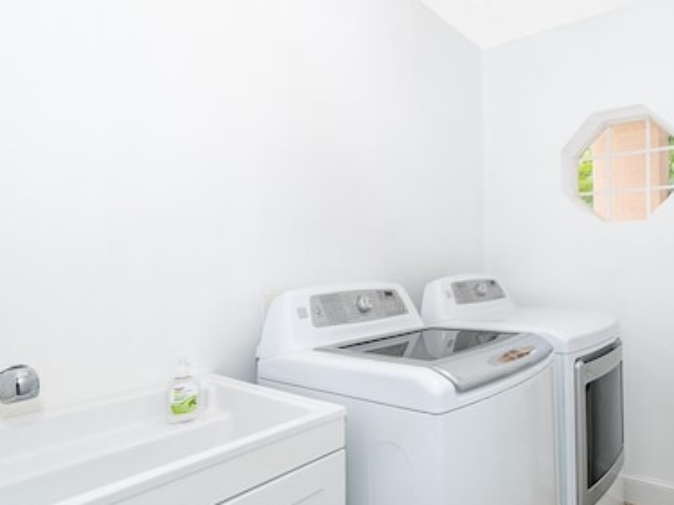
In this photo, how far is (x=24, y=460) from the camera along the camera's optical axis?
1148mm

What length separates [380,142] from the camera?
215 cm

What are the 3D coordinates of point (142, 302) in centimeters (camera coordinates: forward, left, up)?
(144, 53, -15)

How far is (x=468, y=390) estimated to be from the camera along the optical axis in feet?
3.53

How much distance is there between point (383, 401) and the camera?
1.15 metres

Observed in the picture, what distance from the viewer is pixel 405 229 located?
2.25 m

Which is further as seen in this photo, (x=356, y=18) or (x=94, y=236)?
(x=356, y=18)

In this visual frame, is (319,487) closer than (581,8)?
Yes

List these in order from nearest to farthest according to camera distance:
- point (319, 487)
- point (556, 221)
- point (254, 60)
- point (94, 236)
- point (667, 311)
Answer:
1. point (319, 487)
2. point (94, 236)
3. point (254, 60)
4. point (667, 311)
5. point (556, 221)

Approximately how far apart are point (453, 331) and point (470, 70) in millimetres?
1725

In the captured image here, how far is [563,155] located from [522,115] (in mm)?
357

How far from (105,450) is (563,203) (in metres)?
2.29

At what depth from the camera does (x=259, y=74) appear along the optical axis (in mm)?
1727

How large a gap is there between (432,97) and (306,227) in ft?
3.71

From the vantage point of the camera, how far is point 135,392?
1.37 metres

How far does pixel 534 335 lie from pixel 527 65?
1.82m

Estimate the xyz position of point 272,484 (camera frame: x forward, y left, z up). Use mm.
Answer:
(1002, 126, -488)

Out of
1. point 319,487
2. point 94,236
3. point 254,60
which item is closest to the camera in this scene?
point 319,487

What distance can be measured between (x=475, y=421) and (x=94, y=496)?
2.49 feet

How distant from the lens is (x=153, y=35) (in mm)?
1488

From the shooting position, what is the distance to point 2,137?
124 centimetres

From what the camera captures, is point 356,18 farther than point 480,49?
No

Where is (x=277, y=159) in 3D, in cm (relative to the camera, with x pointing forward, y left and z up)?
(177, 19, 34)
